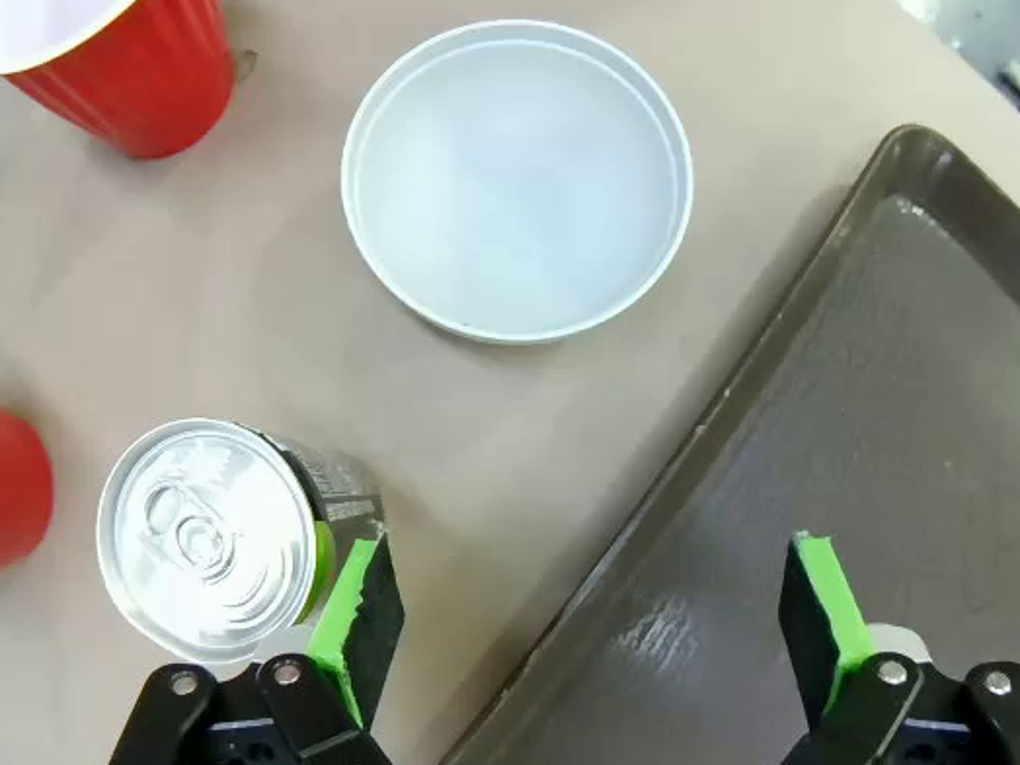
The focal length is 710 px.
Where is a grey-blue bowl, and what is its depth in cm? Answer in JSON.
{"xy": [517, 184], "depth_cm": 26.6}
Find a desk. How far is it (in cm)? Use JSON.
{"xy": [205, 309], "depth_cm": 24.5}
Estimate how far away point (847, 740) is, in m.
0.077
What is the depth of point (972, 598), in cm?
26.1
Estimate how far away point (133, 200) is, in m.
0.248
